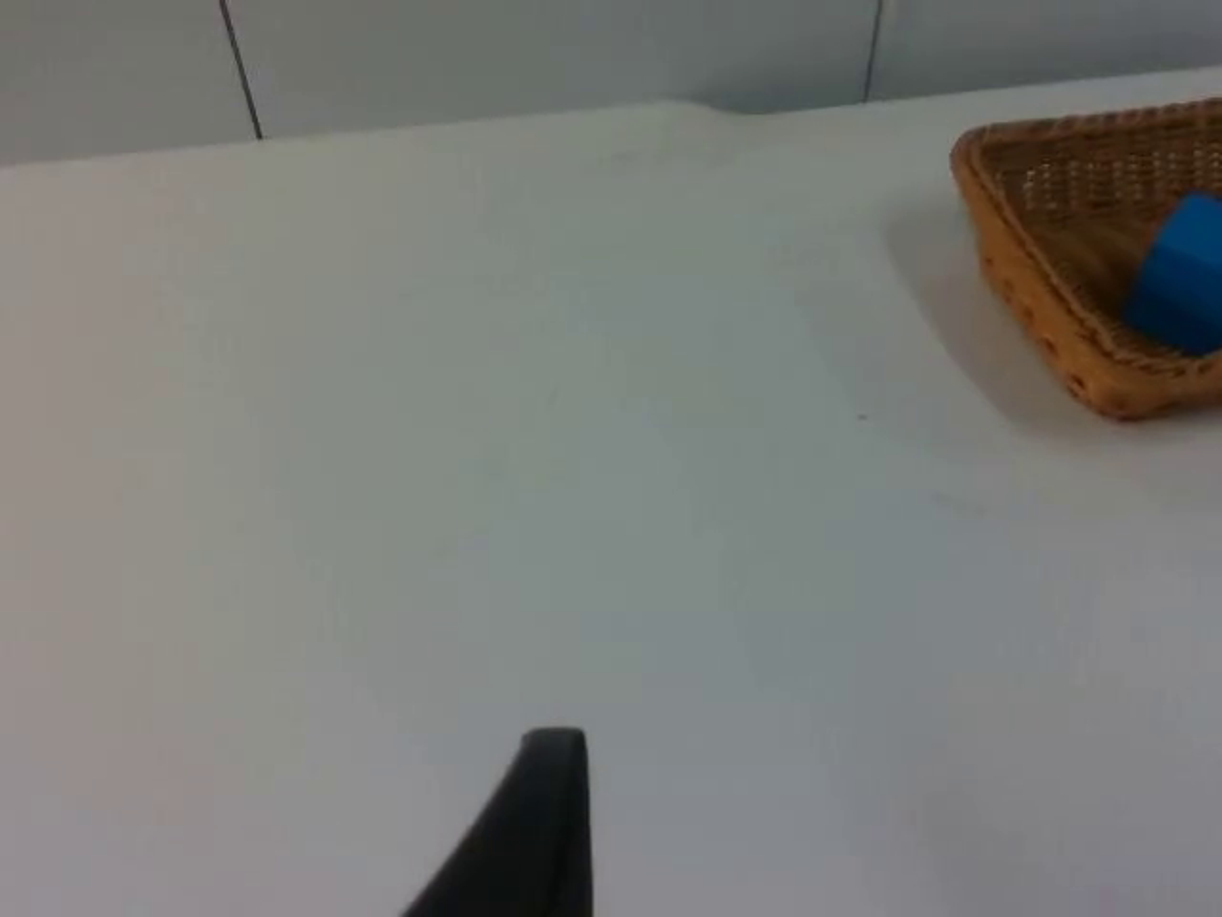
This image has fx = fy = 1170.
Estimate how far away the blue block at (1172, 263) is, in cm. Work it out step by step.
Real span ≈ 6.4 cm
Opposite edges: (1172, 213), (1172, 346)
Span in pixels = 346 - 213 = 133 px
Distance from the camera = focal length · real span / span in pixels = 1170 · 6.4 / 133 = 56.3 cm
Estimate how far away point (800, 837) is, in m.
0.42
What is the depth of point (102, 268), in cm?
64.1
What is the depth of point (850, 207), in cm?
68.7
